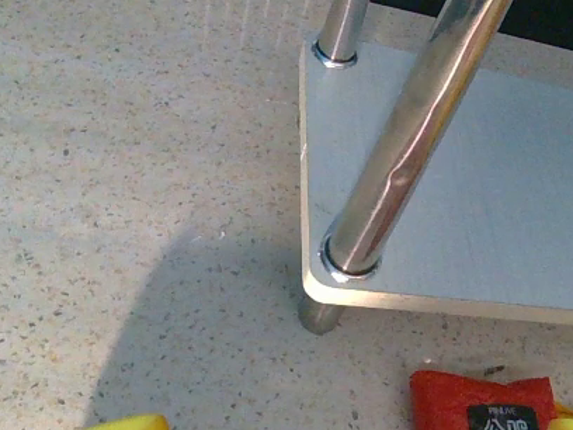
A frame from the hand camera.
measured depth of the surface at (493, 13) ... 15.1 centimetres
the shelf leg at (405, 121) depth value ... 19.1 centimetres
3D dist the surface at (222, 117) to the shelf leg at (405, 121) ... 22.8 centimetres
